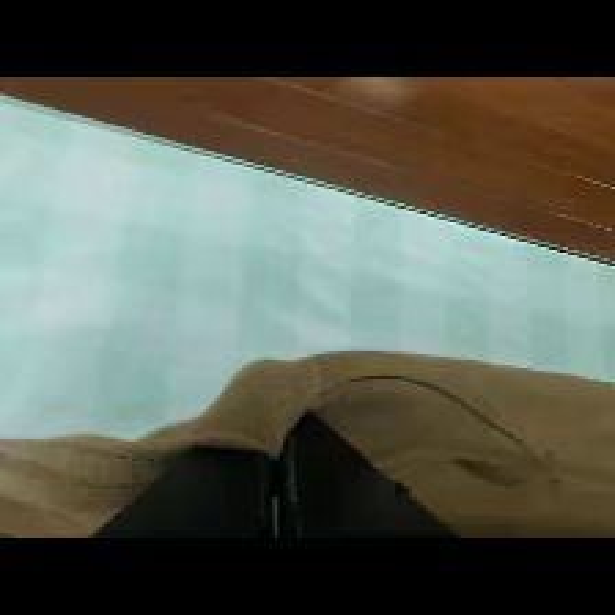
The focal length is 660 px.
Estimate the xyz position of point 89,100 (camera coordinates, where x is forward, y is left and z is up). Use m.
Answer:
(0.403, 0.121, 0.133)

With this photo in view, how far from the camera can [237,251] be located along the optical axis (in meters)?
0.423

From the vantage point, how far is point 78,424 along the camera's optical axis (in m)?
0.357

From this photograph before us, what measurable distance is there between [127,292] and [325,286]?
132 millimetres

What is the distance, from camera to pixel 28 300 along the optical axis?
0.364 meters

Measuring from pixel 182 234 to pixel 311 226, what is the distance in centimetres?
9.2

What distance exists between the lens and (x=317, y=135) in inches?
18.18

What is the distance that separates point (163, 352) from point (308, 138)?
0.185m

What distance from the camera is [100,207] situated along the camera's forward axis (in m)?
0.394

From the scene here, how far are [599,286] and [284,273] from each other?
284 mm

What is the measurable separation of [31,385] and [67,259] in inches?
2.97

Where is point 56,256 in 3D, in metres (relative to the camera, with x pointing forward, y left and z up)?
(0.376, 0.131, 0.035)

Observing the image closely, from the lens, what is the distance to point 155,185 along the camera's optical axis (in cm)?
41.1

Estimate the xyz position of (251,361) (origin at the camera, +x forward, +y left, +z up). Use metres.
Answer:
(0.407, 0.022, -0.026)

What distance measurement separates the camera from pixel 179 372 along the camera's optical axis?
387 millimetres

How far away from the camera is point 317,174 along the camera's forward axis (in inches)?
18.04

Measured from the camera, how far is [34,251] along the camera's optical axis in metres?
0.372

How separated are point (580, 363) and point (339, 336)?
21.1cm
